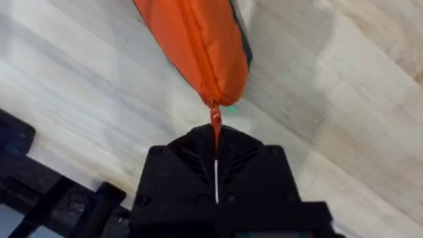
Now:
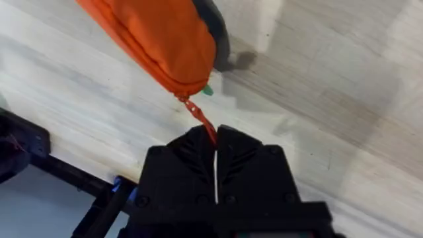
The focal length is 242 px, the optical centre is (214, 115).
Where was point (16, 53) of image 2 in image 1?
[31, 45]
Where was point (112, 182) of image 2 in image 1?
[95, 189]
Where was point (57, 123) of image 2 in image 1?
[51, 122]
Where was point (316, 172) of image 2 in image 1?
[301, 186]
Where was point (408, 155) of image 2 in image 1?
[372, 175]
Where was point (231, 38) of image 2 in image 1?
[259, 68]
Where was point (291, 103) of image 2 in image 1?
[294, 126]
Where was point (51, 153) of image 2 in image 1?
[28, 153]
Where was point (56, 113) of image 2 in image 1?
[54, 111]
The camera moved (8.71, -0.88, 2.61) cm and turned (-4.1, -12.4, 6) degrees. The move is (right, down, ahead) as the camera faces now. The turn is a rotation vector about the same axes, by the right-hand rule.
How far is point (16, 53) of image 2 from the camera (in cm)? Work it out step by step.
In image 1: (31, 45)
Lens distortion: small
With the camera's turn undone = (31, 45) rotated by (4.1, 12.4, -6) degrees = (94, 51)
Disparity in x = 94 - 16 = 78 px
Pixels from centre = 94 - 214 = -120 px
Depth = (focal length * move right - pixels from centre * move ahead) / disparity = (242 * 8.71 - (-120) * 2.61) / 78 = (2107.82 - (-313.2)) / 78 = 2421.02 / 78 = 31.0 cm
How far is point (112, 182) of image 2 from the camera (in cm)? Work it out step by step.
In image 1: (95, 189)
Lens distortion: small
With the camera's turn undone = (95, 189) rotated by (4.1, 12.4, -6) degrees = (163, 174)
Disparity in x = 163 - 112 = 51 px
Pixels from centre = 163 - 214 = -51 px
Depth = (focal length * move right - pixels from centre * move ahead) / disparity = (242 * 8.71 - (-51) * 2.61) / 51 = (2107.82 - (-133.11)) / 51 = 2240.93 / 51 = 43.9 cm
